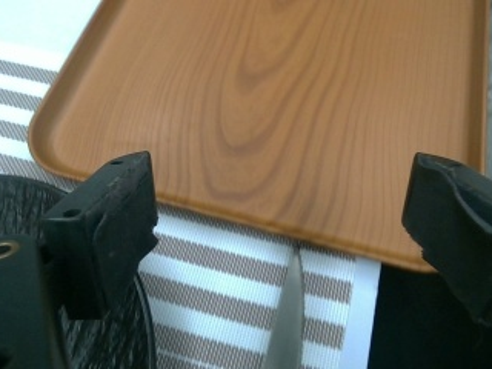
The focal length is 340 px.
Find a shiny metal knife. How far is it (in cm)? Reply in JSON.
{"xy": [285, 345], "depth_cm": 16.8}
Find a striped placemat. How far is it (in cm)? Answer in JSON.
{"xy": [212, 271], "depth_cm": 18.3}
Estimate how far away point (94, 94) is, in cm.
22.2
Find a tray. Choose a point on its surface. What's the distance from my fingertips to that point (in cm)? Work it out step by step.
Where the fingertips would meet: pixel (286, 190), depth ≈ 11.2 cm
Tray: pixel (282, 99), depth ≈ 21.8 cm
Ahead = object depth - fingertip depth = 21.8 - 11.2 = 10.6 cm
Right of the fingertips ≈ 0.7 cm
Down from the fingertips ≈ -5.8 cm
Total distance = sqrt(ahead^2 + right^2 + down^2) = sqrt(10.6^2 + 0.7^2 + (-5.8)^2) = 12.1 cm
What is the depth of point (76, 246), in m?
0.07
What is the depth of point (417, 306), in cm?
17.4
